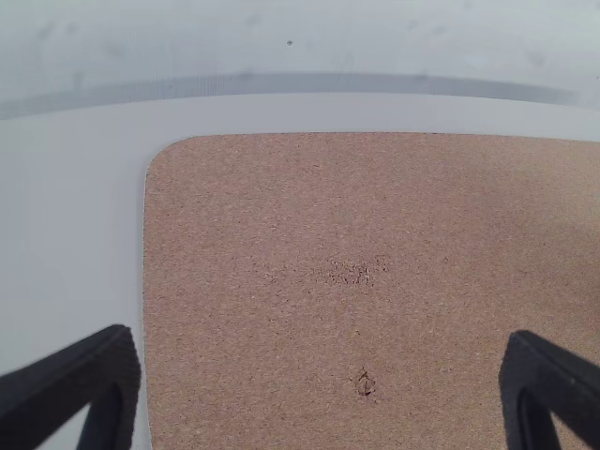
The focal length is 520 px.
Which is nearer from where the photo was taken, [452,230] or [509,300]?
[509,300]

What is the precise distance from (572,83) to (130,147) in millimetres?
767

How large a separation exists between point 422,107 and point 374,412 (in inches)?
10.04

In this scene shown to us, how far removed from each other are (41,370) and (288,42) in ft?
2.173

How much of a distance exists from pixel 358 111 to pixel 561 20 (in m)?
0.504

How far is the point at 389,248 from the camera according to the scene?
0.328 meters

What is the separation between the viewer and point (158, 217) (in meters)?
0.314

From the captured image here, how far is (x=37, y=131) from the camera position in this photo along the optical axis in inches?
13.40

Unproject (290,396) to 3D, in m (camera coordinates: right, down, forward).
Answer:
(-0.018, 0.087, 0.266)

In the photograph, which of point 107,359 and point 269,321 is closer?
point 107,359

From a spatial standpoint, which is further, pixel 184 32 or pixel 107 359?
pixel 184 32

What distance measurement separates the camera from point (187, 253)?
304 mm

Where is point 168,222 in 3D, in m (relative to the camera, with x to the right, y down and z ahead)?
(-0.097, -0.007, 0.314)

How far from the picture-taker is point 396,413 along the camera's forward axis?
0.269 m

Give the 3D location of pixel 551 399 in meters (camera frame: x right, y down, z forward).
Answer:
(0.038, 0.028, 0.075)

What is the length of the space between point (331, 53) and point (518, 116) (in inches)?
13.57

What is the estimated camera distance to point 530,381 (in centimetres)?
8.3

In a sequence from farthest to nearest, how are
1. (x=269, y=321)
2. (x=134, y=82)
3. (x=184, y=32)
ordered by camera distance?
(x=134, y=82) → (x=184, y=32) → (x=269, y=321)

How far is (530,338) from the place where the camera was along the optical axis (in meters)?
0.087

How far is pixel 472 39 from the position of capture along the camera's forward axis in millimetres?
699

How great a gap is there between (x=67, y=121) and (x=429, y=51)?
54.3 cm

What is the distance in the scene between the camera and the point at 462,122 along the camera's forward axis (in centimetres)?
41.1

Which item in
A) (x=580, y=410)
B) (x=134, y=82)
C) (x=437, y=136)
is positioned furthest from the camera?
(x=134, y=82)
